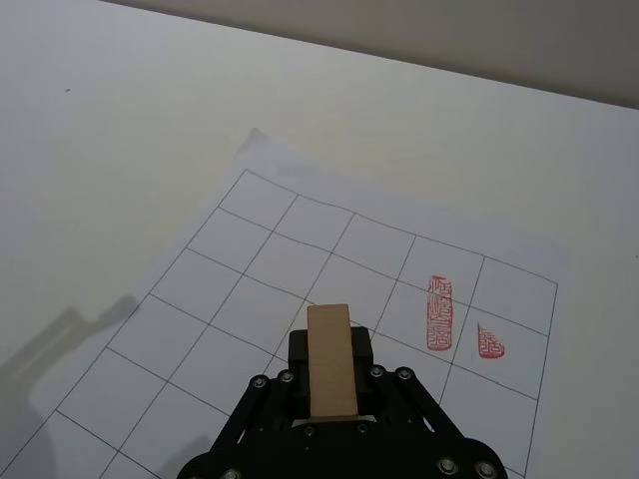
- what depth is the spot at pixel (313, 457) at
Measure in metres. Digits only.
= 0.108
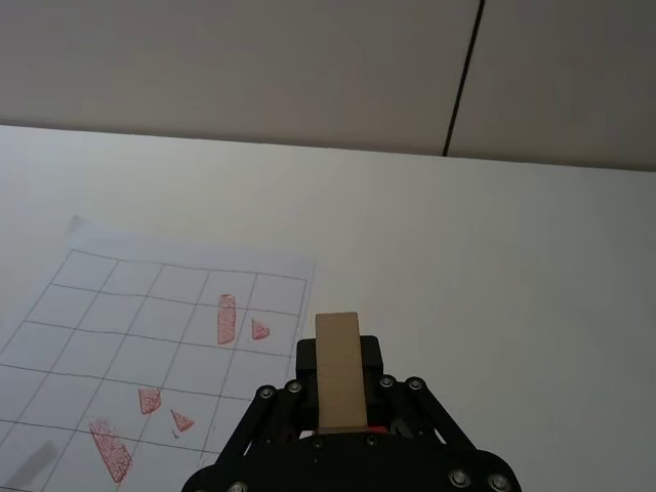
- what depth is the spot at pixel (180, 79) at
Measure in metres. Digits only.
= 0.400
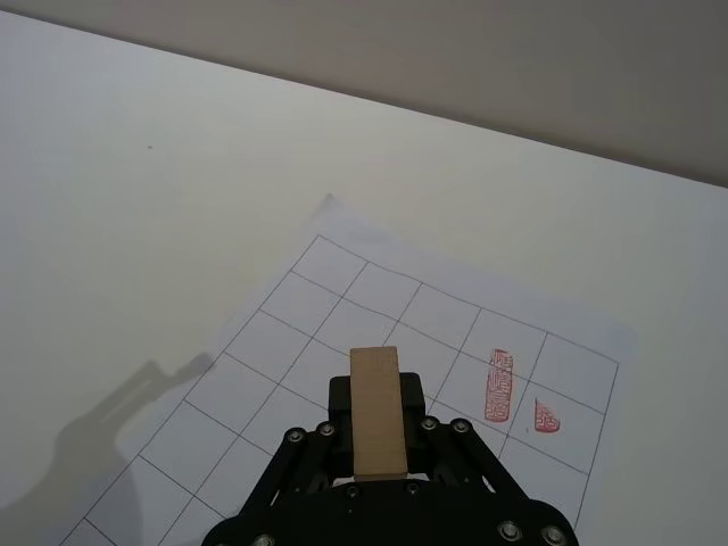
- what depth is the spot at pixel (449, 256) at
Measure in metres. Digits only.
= 0.296
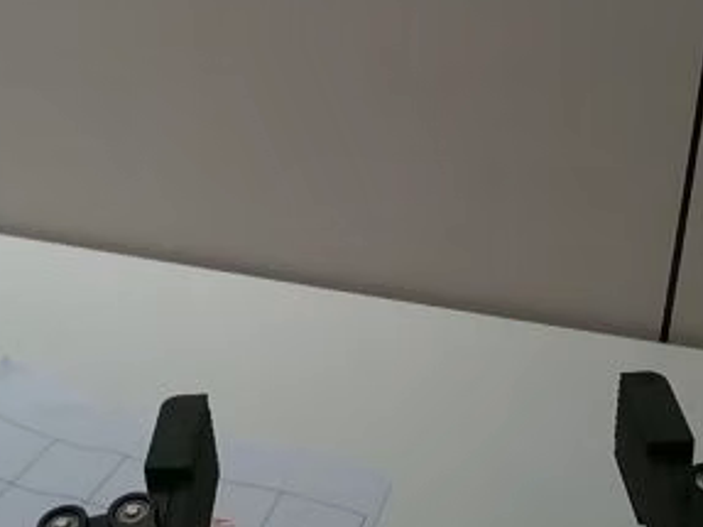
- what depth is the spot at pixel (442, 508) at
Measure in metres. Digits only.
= 0.442
